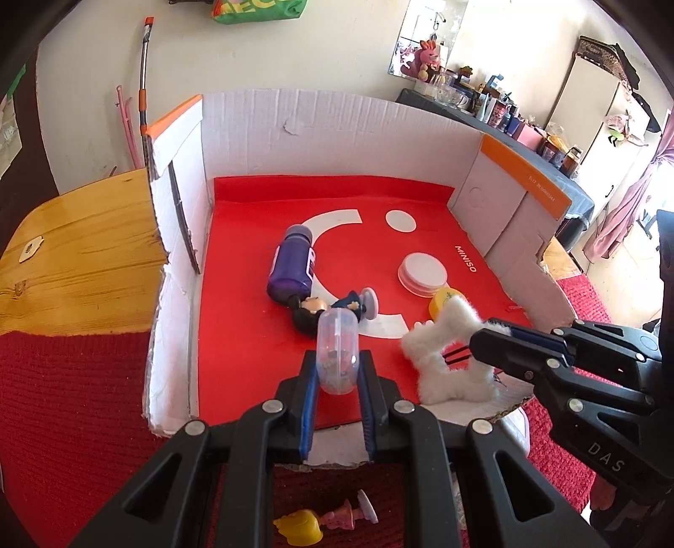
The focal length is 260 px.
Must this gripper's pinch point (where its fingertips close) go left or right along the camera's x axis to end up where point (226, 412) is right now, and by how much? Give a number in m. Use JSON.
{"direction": "left", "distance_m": 0.056}

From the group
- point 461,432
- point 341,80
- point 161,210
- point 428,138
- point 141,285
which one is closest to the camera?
point 461,432

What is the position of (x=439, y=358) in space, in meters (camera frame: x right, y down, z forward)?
(0.060, 0.038, 0.138)

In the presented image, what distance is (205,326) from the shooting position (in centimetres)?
14.2

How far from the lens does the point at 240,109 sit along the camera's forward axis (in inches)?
5.90

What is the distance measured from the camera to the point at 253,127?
0.166 meters

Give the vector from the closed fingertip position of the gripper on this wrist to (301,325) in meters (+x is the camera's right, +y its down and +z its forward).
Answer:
(-0.019, -0.016, 0.011)

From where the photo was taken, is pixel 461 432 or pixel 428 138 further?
pixel 428 138

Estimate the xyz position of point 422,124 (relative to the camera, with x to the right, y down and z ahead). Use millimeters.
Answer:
(81, -158, 197)

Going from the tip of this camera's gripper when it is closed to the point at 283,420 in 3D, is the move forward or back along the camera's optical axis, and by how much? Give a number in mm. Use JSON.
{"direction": "back", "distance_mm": 55}

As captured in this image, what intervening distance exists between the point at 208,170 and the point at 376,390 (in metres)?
0.205

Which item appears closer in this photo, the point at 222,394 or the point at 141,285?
the point at 222,394

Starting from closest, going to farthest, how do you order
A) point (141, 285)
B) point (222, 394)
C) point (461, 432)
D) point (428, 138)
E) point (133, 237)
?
point (461, 432), point (222, 394), point (141, 285), point (133, 237), point (428, 138)

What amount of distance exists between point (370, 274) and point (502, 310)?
4.82 inches

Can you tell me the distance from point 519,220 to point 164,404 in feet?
0.957

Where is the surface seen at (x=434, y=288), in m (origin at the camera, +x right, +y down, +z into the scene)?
(0.072, -0.003, 0.183)

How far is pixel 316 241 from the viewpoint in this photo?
0.671 ft

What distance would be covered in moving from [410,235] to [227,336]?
0.593 feet

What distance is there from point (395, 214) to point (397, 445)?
0.729 ft

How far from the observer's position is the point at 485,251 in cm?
23.8

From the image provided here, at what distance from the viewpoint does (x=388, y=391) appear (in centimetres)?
8.9

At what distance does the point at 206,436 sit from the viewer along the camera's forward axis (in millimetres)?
62

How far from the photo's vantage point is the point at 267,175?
205 millimetres

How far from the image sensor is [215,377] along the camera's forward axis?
124 mm

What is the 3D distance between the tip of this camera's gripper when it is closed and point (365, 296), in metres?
0.046

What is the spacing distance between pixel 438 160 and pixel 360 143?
0.291 feet

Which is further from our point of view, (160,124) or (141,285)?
(141,285)
